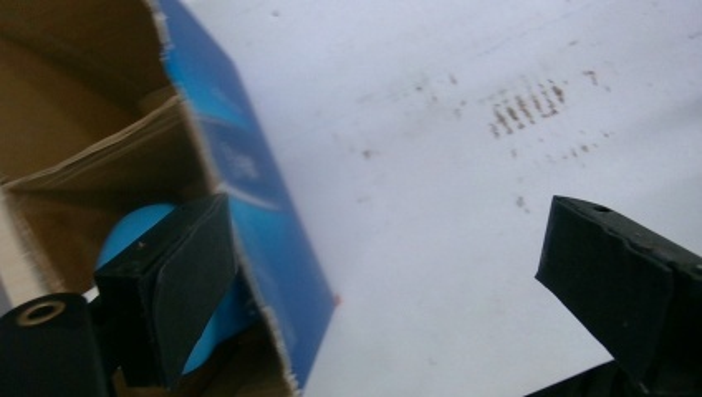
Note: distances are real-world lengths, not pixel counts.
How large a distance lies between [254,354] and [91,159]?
0.656 feet

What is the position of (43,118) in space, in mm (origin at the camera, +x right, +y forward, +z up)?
(-180, 208, 47)

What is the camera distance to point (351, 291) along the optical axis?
1.075ft

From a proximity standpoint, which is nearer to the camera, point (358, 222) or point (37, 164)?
point (37, 164)

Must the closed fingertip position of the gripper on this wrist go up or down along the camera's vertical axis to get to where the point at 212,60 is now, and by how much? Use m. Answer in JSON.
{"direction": "up", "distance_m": 0.105}

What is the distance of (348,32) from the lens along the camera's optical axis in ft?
1.08

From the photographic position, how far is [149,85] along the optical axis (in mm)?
317

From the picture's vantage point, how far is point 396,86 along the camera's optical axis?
326 millimetres

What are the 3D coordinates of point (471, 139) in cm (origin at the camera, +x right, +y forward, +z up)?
(10.8, 32.4, 5.3)

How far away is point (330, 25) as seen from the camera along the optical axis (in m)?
0.33

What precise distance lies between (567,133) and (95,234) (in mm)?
370

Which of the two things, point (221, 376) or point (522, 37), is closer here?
point (221, 376)

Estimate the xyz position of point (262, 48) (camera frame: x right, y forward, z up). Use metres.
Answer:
(-0.082, 0.331, 0.139)

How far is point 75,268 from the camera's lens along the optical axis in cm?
18.6

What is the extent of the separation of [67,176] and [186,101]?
79 millimetres

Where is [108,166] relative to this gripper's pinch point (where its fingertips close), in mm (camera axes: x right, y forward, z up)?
(-142, 82, 25)

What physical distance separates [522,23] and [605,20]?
73 mm

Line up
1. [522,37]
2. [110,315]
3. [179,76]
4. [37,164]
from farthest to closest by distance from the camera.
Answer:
[522,37] > [37,164] > [179,76] > [110,315]

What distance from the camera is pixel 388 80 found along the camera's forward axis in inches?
12.86

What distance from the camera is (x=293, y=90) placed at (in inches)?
12.98

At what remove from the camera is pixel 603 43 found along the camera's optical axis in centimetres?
32.0

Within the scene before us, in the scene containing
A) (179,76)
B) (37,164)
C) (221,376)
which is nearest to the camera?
(179,76)

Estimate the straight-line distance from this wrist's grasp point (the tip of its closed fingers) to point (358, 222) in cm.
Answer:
21.4

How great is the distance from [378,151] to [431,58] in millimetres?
97

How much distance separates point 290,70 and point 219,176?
0.19 m

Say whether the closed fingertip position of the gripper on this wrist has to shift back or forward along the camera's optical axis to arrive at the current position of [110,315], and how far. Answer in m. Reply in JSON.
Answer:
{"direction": "back", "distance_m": 0.052}
